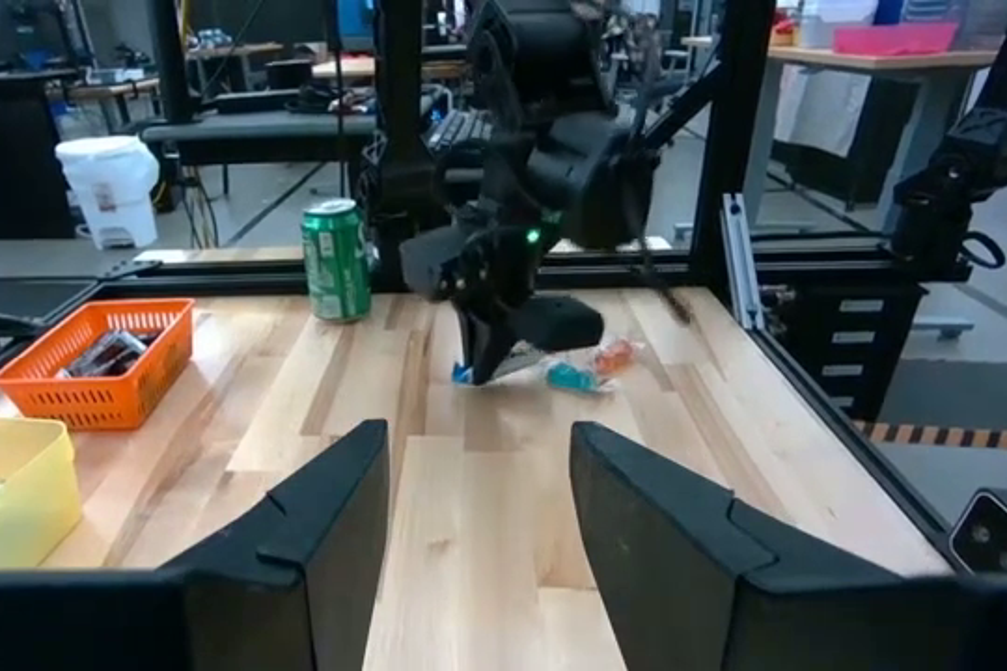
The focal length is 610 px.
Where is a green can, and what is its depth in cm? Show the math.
Location: (332, 226)
Edges: (327, 199), (343, 321)
Span in pixels = sqrt((343 - 327)^2 + (321 - 199)^2) = 123 px
True span: about 12.7 cm
Depth = focal length * true span / span in pixels = 610 * 12.7 / 123 = 63.0 cm
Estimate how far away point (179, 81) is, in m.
1.04
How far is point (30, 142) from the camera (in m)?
3.62
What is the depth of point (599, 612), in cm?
32.2
